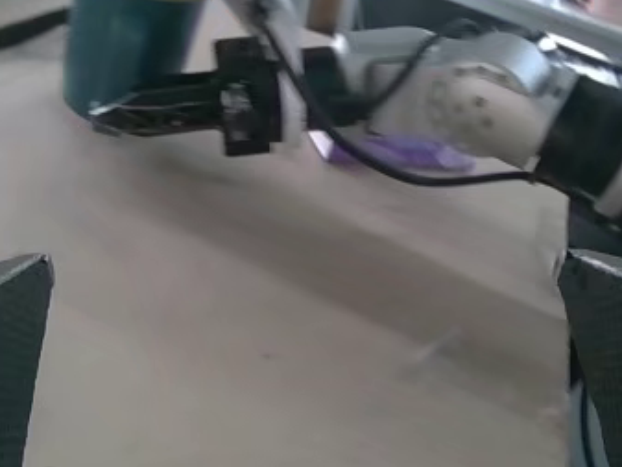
**Question:** Is pixel <11, 287> nearer to the camera than pixel <148, 179>, or the other way round?
**Answer:** Pixel <11, 287> is nearer.

**Question:** Is pixel <502, 338> nearer to the camera than pixel <567, 447>, or the other way round?
**Answer:** Pixel <567, 447> is nearer.

**Question:** Estimate the real-world distance between pixel <148, 179> and pixel <475, 395>.
**Answer:** Estimated: 21 centimetres.

**Question:** I'd like the distance from the camera to pixel <475, 395>.
**Answer:** About 33 centimetres from the camera.

